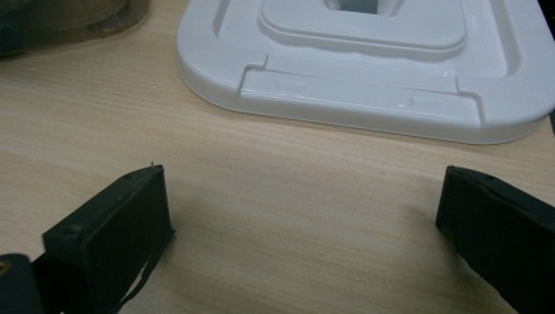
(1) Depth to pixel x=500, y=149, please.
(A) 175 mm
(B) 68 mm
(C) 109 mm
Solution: (C) 109 mm
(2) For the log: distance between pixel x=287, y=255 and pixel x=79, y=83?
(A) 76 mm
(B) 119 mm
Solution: (B) 119 mm
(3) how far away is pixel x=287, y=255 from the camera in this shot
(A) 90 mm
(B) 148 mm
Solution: (A) 90 mm
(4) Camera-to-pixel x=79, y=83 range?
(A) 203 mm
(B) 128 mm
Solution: (B) 128 mm
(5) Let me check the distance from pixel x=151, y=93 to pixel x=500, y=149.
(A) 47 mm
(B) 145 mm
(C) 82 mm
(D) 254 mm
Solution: (B) 145 mm
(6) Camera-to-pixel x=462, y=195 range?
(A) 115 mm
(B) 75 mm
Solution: (B) 75 mm
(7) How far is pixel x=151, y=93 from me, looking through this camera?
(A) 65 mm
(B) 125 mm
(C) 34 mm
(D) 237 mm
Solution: (B) 125 mm
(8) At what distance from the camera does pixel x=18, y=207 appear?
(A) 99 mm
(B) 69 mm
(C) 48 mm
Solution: (A) 99 mm
